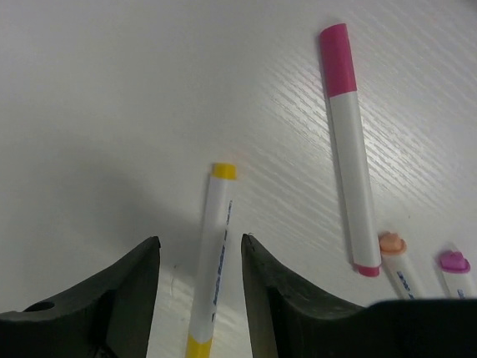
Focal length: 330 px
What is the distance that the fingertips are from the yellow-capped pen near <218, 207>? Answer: 24mm
